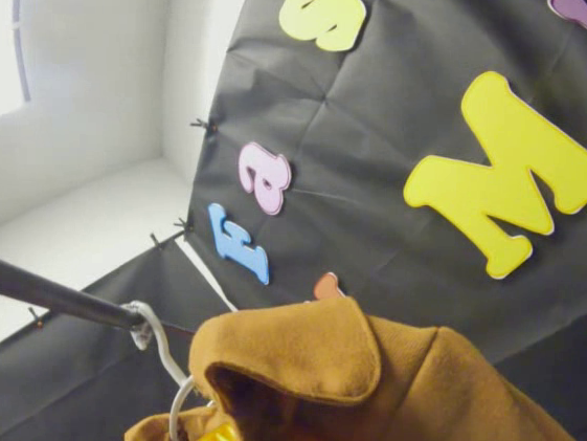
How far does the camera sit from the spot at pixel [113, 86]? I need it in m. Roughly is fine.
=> about 1.8 m
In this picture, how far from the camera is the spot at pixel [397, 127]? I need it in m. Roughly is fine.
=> about 0.6 m
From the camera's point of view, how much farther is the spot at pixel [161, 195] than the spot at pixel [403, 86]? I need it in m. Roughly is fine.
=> about 1.6 m
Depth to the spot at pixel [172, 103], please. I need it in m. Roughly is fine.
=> about 2.0 m
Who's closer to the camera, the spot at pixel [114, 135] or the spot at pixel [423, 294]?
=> the spot at pixel [423, 294]
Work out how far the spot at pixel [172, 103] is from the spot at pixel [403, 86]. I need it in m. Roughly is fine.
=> about 1.8 m
